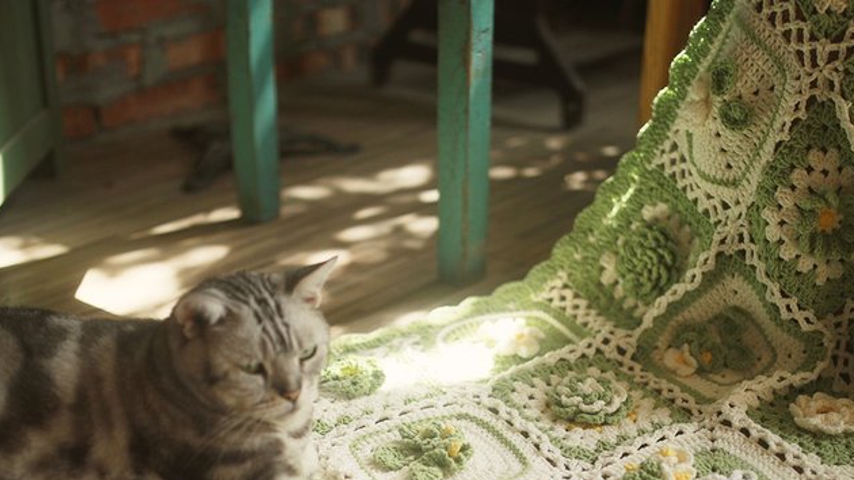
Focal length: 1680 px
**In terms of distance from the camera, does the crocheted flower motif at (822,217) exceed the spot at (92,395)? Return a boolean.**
true

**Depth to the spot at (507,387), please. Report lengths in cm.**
Somewhere near 127 centimetres.

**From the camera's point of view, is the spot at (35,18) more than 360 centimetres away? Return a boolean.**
false

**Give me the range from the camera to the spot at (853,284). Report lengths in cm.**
125 centimetres, roughly.

